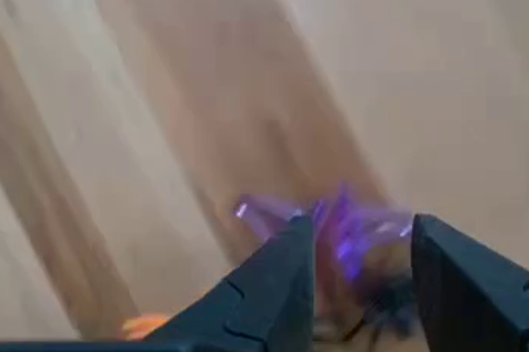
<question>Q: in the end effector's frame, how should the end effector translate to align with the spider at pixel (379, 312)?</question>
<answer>Right: 0.4 cm, down: 3.0 cm</answer>
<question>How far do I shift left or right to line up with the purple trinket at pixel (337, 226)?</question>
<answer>Left: 0.7 cm</answer>
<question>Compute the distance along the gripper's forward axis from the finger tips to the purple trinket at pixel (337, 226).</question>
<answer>2.0 cm</answer>
